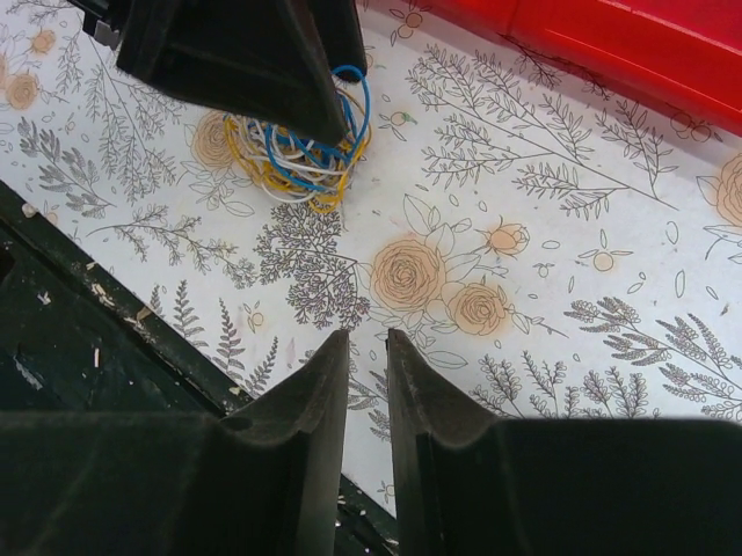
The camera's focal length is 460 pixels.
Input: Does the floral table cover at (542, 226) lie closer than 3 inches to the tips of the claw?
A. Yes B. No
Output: B
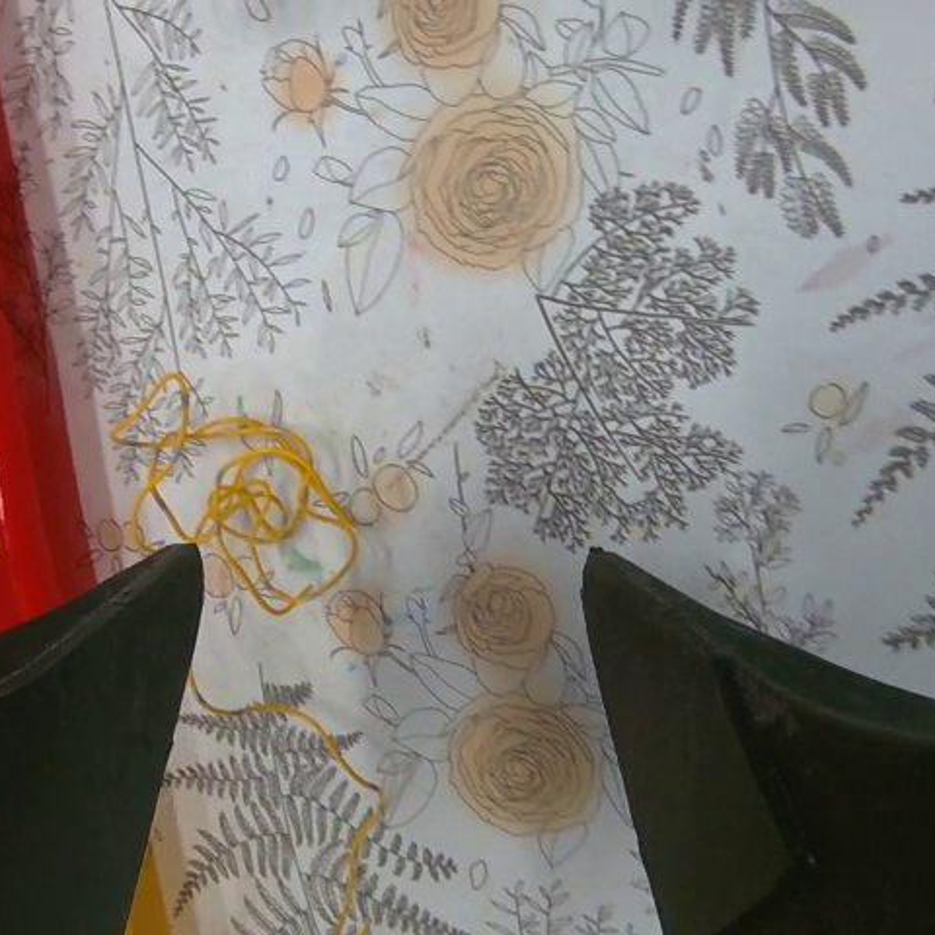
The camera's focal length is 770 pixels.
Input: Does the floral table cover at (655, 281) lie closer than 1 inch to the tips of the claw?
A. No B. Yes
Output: A
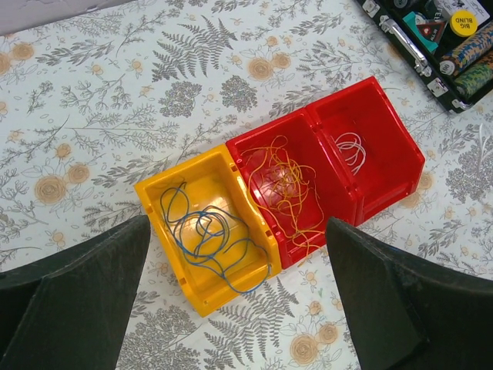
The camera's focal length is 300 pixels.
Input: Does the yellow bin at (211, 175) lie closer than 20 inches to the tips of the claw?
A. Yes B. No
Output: A
